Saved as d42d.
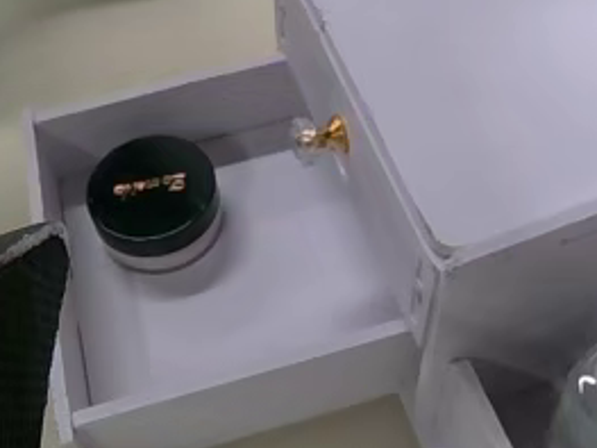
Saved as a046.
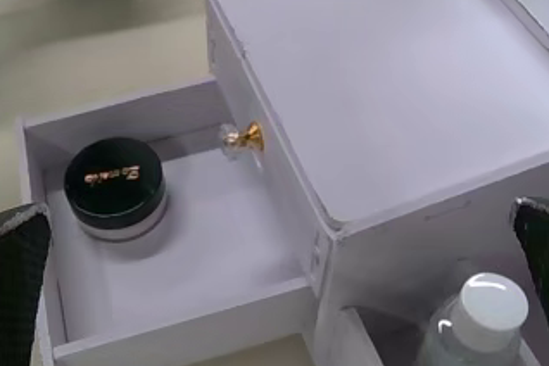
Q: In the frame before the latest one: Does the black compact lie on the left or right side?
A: left
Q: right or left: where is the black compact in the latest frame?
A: left
